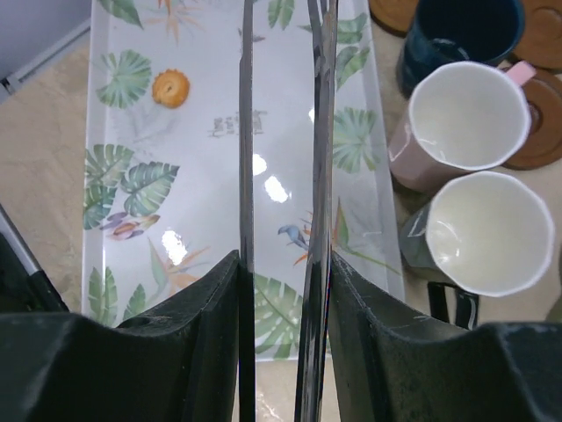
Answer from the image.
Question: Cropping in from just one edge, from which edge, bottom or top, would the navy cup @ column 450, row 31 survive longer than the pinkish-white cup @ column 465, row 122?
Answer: Bottom.

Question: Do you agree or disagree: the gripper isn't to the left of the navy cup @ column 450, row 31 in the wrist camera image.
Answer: Disagree.

